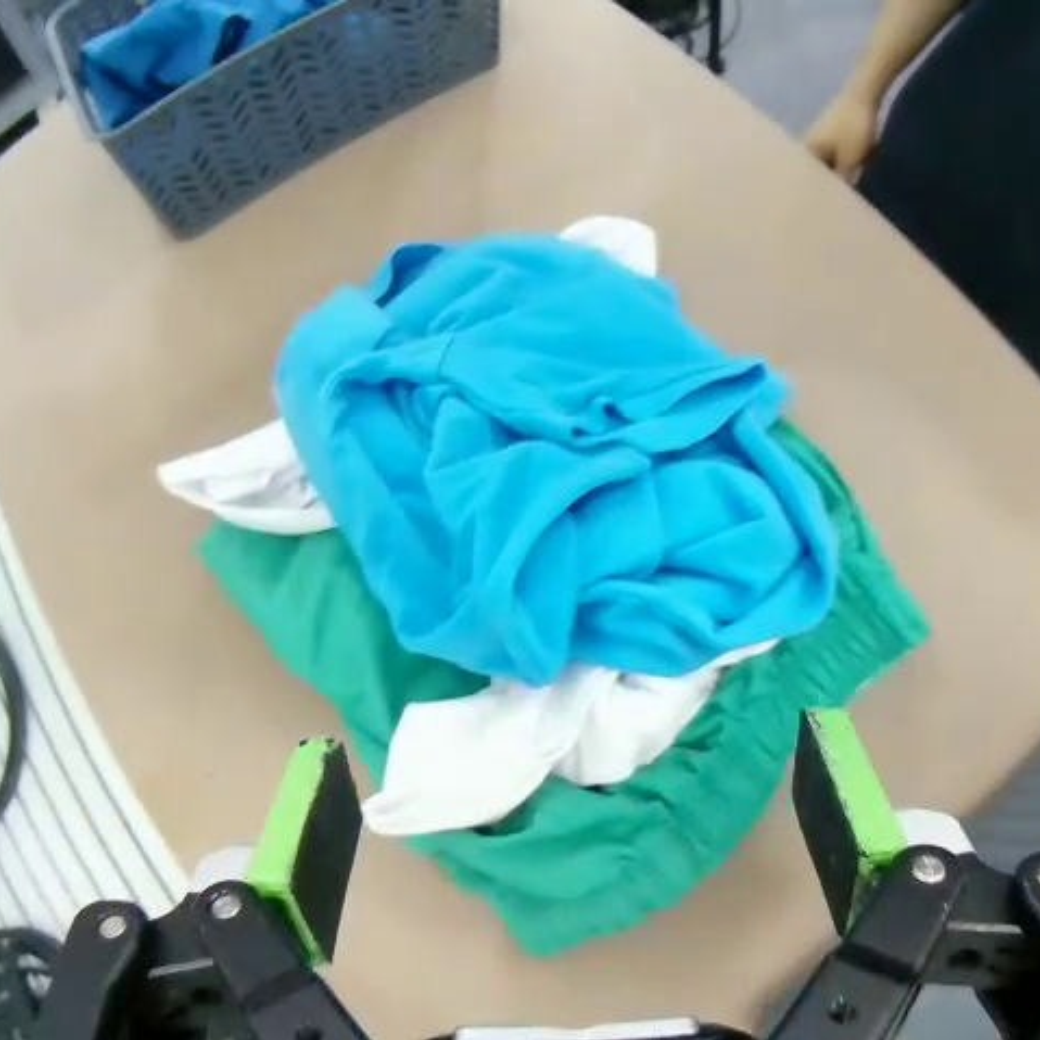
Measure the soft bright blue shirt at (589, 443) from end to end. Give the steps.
True size ≈ 21.2 cm
Endpoints: (342, 531), (776, 378)
Apparent size = √((776 − 342)² + (531 − 378)²) = 460 px
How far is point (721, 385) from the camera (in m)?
0.367
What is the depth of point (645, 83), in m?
0.517
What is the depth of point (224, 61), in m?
0.395
